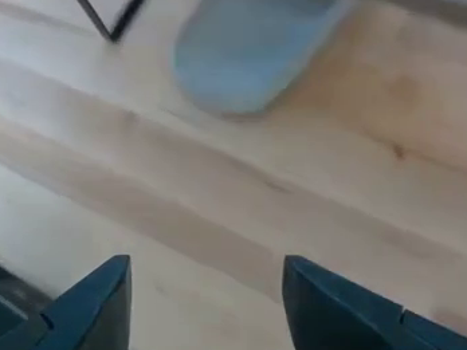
> How long is a straight line from the fingertips to the light grey slide seen at x=269, y=14 (mm)? Just the number.
221
